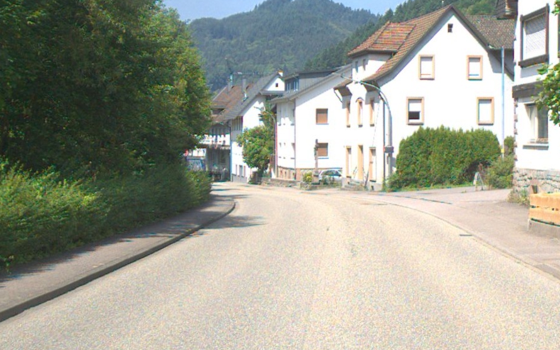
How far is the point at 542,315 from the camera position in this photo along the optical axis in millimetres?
10933

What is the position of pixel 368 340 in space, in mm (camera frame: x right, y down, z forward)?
(805, 1429, 9177)

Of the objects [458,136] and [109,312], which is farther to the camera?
[458,136]

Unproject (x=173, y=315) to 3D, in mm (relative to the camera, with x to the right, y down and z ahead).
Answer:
(-1161, 1466, 11312)

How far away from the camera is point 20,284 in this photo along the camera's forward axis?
14425 millimetres

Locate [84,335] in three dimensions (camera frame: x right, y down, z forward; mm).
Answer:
(-1920, 1510, 10279)

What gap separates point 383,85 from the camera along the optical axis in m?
67.3

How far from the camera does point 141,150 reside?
45.8 meters

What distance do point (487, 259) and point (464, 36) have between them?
2042 inches

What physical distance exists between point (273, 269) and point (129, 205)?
9599mm

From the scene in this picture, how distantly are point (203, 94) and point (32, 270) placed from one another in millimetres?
39678

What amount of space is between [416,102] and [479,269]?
172 ft

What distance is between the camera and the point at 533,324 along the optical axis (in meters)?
10.2

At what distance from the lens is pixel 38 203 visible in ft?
58.3

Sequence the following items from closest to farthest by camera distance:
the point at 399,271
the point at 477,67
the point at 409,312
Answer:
the point at 409,312 < the point at 399,271 < the point at 477,67

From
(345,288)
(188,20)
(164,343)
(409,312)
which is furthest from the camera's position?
(188,20)

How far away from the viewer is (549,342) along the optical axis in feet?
30.0

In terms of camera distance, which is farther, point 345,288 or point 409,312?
point 345,288

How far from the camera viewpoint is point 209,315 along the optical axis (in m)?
11.3

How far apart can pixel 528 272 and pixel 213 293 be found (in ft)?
17.4

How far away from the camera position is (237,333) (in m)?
9.87

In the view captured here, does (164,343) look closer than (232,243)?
Yes

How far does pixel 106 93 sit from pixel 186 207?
9.15 metres
